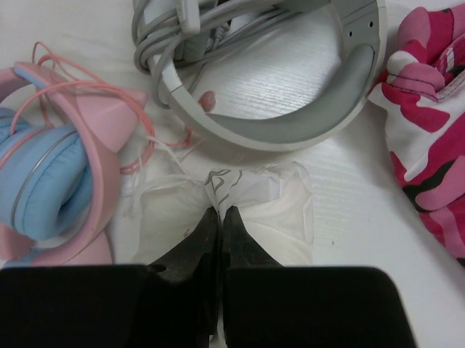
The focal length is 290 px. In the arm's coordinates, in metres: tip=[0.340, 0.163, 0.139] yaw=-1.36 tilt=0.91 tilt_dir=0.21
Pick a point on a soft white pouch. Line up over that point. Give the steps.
Soft white pouch: at (272, 195)
Where the gripper would land: (228, 201)
Gap right in the image ≈ 0.027 m
Gap up in the image ≈ 0.008 m
Image right, in the arm's axes = (cos(yaw), sin(yaw)) = (cos(-1.36), sin(-1.36)) = (0.209, -0.978)
Image up, in the arm's axes = (-sin(yaw), cos(yaw)) = (0.978, 0.209)
Move = gap right × image right + gap up × image up = 0.027 × (0.209, -0.978) + 0.008 × (0.978, 0.209) = (0.013, -0.025) m
New position = tip + move = (0.340, 0.163) + (0.013, -0.025) = (0.353, 0.138) m
Distance to move = √(0.013² + (-0.025)²) = 0.028 m
Already lined up (within 0.02 m)? 0.028 ≥ 0.02, so no
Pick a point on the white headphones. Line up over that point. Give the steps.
White headphones: at (294, 130)
Where the gripper would land: (228, 201)
Gap right in the image ≈ 0.050 m
Gap up in the image ≈ 0.054 m
Image right, in the arm's axes = (cos(yaw), sin(yaw)) = (cos(-1.36), sin(-1.36)) = (0.209, -0.978)
Image up, in the arm's axes = (-sin(yaw), cos(yaw)) = (0.978, 0.209)
Move = gap right × image right + gap up × image up = 0.050 × (0.209, -0.978) + 0.054 × (0.978, 0.209) = (0.063, -0.038) m
New position = tip + move = (0.340, 0.163) + (0.063, -0.038) = (0.403, 0.125) m
Distance to move = √(0.063² + (-0.038)²) = 0.074 m
Already lined up (within 0.02 m)? 0.074 ≥ 0.02, so no
